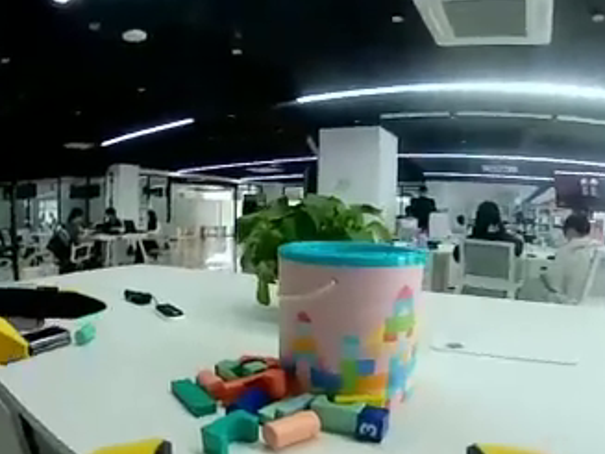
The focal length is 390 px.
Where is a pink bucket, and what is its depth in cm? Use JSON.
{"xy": [350, 321], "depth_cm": 44.8}
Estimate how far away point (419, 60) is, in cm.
330.6
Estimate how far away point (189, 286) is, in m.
1.297
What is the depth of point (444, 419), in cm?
44.0
